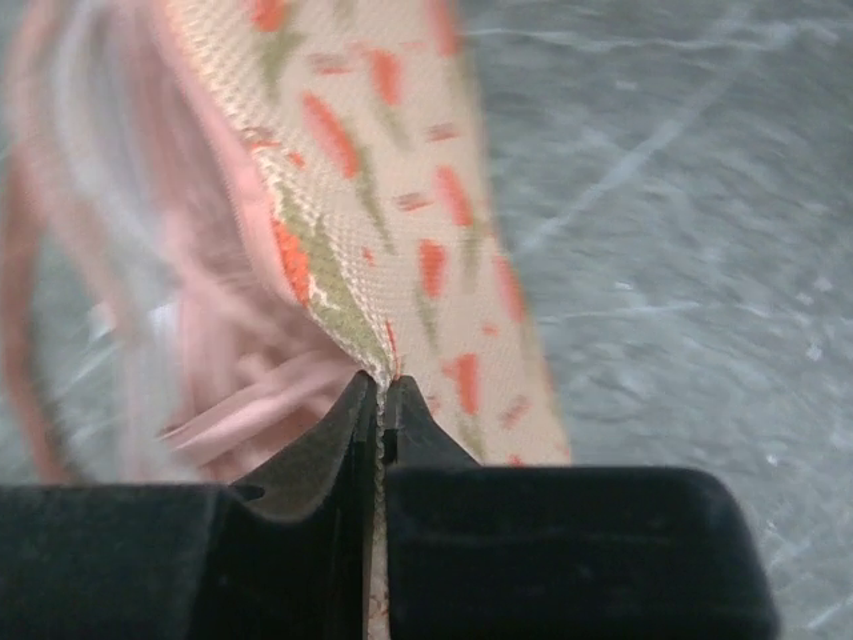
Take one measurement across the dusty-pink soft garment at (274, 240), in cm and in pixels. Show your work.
Actual size ≈ 22.4 cm
Edges: (0, 240), (497, 240)
Size in pixels = 497 − 0 = 497 px
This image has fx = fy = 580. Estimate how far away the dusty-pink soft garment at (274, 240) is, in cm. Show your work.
Distance = focal length × actual size / size in pixels = 580 × 22.4 / 497 = 26.1 cm
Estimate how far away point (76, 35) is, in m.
0.25
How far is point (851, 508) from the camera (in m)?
0.33
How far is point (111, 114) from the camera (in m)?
0.25
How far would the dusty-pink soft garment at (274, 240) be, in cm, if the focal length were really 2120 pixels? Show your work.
Distance = focal length × actual size / size in pixels = 2120 × 22.4 / 497 = 95.5 cm
